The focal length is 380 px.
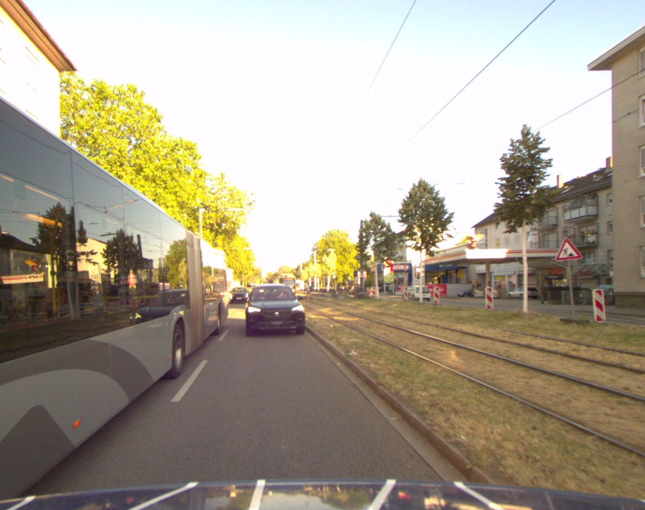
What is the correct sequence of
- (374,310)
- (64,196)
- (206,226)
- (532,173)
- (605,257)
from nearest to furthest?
(64,196)
(532,173)
(374,310)
(605,257)
(206,226)

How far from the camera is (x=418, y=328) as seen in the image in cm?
1460

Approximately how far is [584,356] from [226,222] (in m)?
42.5

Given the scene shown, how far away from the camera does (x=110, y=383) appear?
3457 millimetres

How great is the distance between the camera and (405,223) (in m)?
27.2

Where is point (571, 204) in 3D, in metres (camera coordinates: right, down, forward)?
(27.16, -5.33, 49.07)

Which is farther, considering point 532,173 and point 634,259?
point 634,259

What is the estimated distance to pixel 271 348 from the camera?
9.83 m

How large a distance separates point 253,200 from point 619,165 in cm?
3273

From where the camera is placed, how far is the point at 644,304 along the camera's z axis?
23.7m

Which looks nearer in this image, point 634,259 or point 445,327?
point 445,327

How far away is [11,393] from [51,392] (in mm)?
461

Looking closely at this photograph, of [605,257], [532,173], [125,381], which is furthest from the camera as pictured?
[605,257]

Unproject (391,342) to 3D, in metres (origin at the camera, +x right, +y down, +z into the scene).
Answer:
(1.78, 2.44, 10.87)

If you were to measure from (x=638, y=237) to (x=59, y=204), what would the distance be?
28.4m

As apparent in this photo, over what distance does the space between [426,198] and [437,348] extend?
1722cm

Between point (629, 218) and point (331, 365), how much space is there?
24.1 meters

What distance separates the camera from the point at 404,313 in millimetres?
21675

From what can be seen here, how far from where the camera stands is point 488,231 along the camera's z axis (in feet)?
222

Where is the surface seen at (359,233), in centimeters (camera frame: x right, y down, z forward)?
(291, -183, 3584)

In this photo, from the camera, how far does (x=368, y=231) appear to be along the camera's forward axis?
114 ft

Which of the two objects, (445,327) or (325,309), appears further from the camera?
(325,309)

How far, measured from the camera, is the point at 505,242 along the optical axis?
6323 centimetres
